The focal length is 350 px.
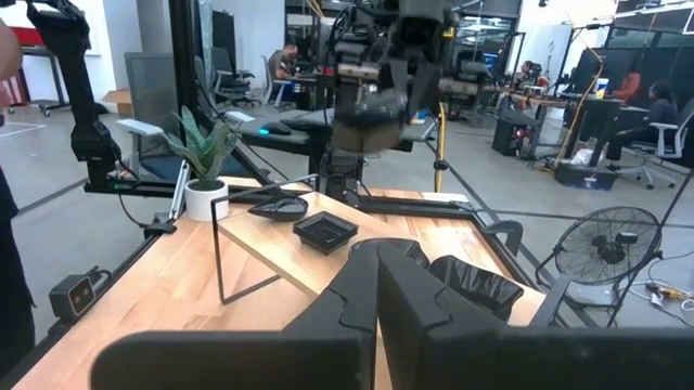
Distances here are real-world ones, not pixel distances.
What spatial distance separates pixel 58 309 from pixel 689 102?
4.959 meters

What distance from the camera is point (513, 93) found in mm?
4775

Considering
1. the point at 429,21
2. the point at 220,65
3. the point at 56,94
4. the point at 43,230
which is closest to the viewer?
the point at 429,21

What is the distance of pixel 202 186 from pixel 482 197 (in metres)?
2.953

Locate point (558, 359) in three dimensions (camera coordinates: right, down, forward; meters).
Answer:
(0.022, 0.017, 0.036)

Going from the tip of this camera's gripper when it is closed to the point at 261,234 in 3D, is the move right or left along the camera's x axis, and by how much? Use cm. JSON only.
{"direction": "left", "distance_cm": 12.0}

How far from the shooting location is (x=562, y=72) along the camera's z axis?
176.70 inches

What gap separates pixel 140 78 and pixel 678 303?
3.356 m

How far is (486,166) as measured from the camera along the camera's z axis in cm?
421.5

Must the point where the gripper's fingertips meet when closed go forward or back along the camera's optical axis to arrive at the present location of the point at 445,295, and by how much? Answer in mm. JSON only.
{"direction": "back", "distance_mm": 38}

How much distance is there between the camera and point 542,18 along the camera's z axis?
4.555 meters

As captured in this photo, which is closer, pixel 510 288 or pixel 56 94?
pixel 510 288

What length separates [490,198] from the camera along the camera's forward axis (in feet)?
10.704

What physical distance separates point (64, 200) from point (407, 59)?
3.095 m

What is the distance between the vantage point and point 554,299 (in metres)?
0.342

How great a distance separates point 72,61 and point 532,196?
3.610m

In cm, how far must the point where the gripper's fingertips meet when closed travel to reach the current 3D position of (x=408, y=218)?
81.2

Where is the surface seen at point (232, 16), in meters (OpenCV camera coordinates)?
(-1.758, -2.852, 5.515)

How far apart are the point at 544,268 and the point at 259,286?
220.9cm

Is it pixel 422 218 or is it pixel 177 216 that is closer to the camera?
pixel 177 216

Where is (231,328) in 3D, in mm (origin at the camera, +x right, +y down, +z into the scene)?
(-162, 189, 505)

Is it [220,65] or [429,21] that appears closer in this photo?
[429,21]

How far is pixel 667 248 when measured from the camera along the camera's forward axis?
8.702ft

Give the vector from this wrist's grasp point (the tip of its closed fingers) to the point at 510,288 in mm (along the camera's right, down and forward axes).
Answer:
(157, 74, 244)

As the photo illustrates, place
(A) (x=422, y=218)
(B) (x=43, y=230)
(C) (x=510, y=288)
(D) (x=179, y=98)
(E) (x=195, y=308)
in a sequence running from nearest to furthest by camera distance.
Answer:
(C) (x=510, y=288)
(E) (x=195, y=308)
(D) (x=179, y=98)
(A) (x=422, y=218)
(B) (x=43, y=230)

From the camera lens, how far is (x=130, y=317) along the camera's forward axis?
19.94 inches

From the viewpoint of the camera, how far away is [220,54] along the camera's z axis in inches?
216.14
